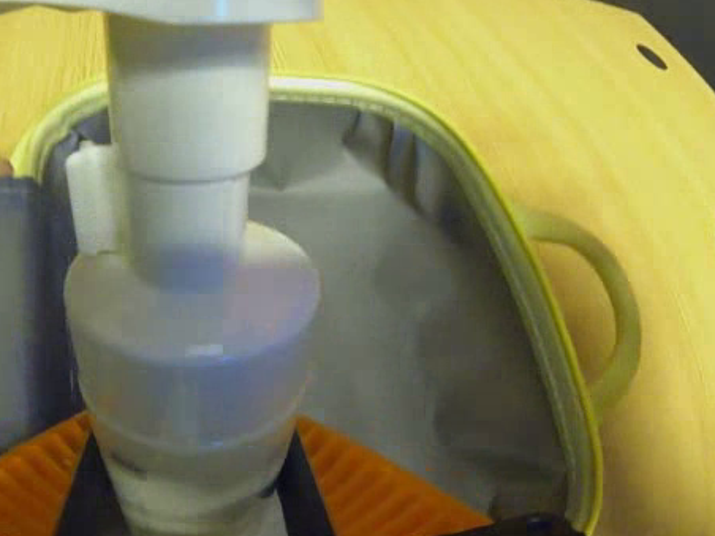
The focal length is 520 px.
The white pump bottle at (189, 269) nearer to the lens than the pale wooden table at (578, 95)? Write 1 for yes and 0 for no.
1
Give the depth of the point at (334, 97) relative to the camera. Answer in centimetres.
25.3 centimetres.
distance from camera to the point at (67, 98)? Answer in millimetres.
198 millimetres.
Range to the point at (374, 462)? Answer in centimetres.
12.8 centimetres.
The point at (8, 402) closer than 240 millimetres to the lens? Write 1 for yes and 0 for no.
1
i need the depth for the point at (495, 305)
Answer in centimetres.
24.4 centimetres.
